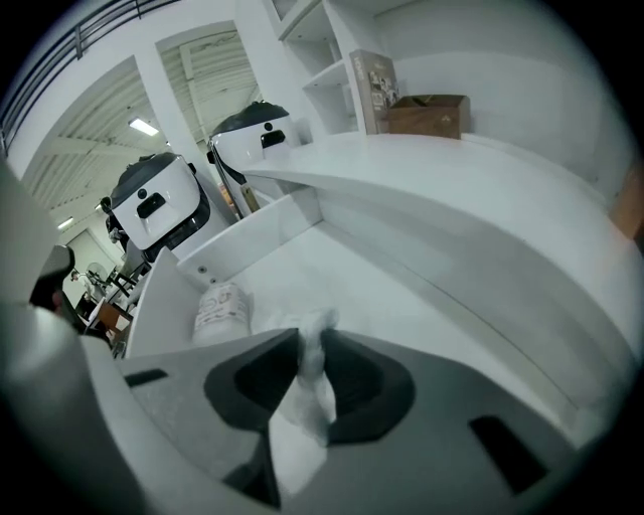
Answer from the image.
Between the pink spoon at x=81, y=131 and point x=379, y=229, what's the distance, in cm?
not visible
